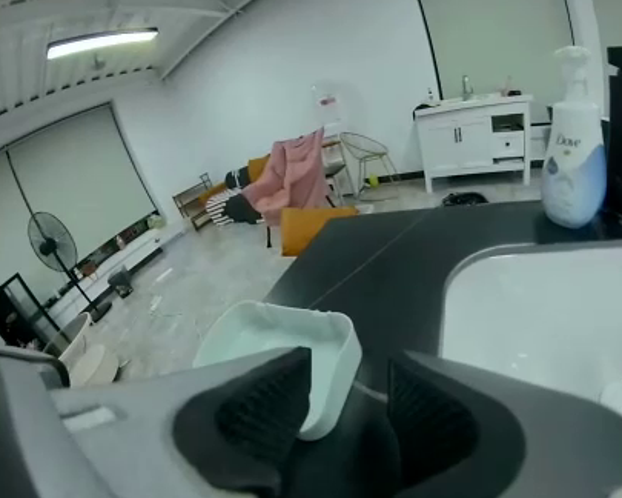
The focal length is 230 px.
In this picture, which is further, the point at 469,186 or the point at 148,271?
the point at 148,271

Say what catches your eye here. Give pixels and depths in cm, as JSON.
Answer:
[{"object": "tray", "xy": [294, 332], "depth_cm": 16.4}]

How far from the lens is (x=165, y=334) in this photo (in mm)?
1630

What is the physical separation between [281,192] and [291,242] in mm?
833

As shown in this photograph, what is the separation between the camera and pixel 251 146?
10.690 feet

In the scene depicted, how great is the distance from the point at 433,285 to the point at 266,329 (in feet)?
0.470

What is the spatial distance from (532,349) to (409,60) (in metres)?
2.722

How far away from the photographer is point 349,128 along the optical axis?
247.1 centimetres

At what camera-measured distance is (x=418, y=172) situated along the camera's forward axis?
2.384 m

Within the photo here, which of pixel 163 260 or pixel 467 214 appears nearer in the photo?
pixel 467 214

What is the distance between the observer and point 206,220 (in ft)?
12.582

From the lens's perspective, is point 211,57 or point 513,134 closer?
point 513,134

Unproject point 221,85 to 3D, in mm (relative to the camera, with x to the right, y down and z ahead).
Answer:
(-1374, -2328, 2908)

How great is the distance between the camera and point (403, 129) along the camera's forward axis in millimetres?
2203

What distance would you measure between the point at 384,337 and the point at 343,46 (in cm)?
290.2

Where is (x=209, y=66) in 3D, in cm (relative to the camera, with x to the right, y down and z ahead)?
(-159.8, -262.4, 282.1)

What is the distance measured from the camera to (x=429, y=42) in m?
1.612

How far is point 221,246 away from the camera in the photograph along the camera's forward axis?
2.719 m
